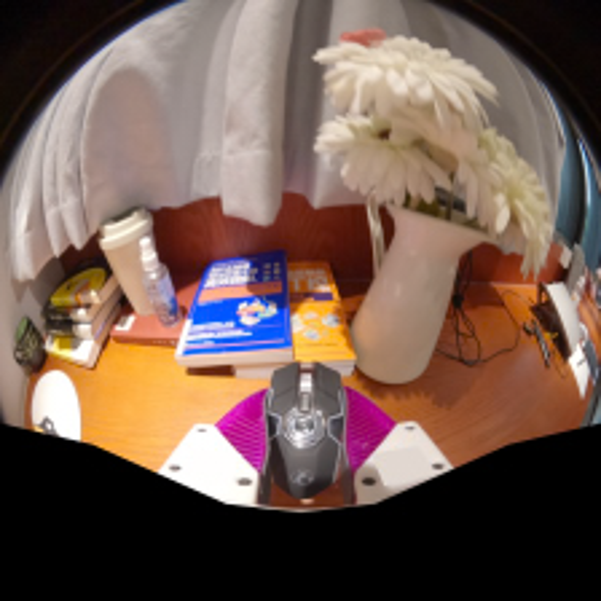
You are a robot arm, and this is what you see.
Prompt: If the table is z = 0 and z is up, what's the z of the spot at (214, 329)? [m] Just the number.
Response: 0.053

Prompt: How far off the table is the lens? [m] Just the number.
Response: 0.267

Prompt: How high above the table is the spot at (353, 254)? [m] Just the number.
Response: 0.057

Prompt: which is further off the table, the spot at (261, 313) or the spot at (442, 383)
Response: spot at (261, 313)

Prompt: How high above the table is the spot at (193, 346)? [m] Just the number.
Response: 0.048

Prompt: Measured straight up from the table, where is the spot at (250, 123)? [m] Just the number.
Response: 0.278

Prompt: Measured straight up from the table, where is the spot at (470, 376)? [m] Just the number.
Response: 0.000

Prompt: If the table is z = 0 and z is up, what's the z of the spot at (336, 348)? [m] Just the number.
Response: 0.039

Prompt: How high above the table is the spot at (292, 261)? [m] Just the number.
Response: 0.042

